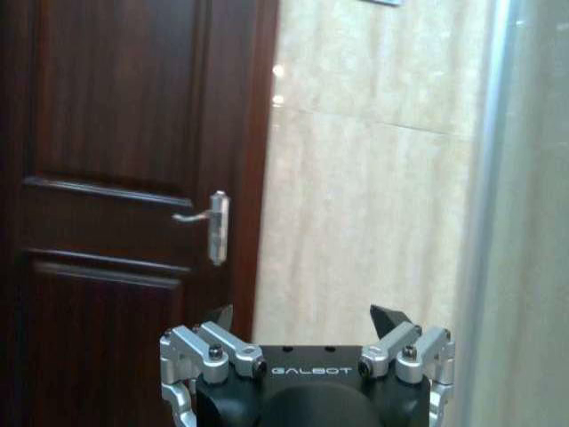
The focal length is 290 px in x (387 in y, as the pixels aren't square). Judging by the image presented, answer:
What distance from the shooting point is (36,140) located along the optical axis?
78.5 centimetres

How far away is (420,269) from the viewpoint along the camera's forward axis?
2.407 ft

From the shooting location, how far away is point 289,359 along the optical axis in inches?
5.58

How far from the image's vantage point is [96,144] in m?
0.793

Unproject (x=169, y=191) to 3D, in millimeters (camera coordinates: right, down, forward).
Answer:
(-326, -53, 807)

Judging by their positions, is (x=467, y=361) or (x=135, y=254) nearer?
(x=467, y=361)

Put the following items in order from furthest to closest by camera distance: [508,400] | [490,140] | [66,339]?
[66,339], [508,400], [490,140]

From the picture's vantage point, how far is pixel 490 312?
0.722 meters

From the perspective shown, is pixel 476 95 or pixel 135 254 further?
pixel 135 254

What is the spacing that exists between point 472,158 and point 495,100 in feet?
0.363

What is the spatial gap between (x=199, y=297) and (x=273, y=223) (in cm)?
28.6

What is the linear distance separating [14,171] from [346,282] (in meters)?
0.912

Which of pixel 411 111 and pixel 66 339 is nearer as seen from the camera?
pixel 411 111

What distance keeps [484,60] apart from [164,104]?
2.712ft

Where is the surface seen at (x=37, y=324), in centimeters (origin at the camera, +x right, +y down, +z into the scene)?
(-70.0, 22.6, 81.6)

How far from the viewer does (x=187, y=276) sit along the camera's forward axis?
2.693 feet

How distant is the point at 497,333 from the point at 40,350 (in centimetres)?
123.9

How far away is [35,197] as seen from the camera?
0.793 m

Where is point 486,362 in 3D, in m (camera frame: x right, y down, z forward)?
(0.505, 0.275, 0.730)

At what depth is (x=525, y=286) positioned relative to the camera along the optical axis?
742 millimetres

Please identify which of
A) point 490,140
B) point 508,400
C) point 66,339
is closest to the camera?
point 490,140

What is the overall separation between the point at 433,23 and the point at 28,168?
1.091 m

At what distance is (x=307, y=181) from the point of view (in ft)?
2.352
